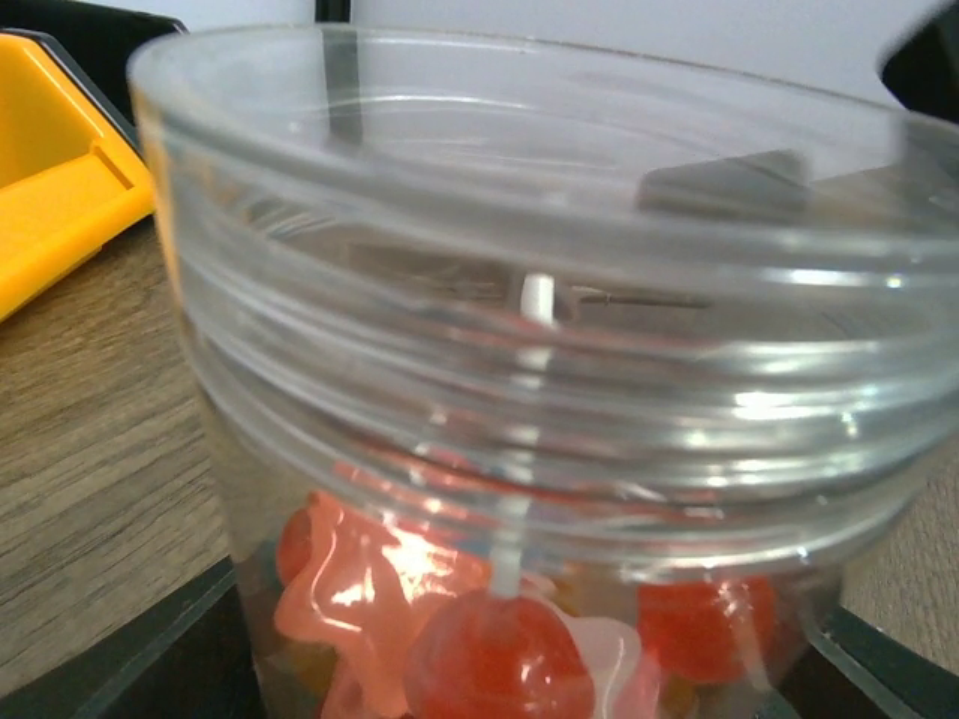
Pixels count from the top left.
Input: In the image seen by the wrist camera, must the arm shift upward or downward to aim at the orange bin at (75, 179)?
Output: Up
Input: How much more must the gripper move forward for its fingers to be level with the orange bin? No need to be exact. Don't use digits.
Output: One hundred forty-six millimetres
Input: left or right of the gripper, the orange bin?
Output: Left
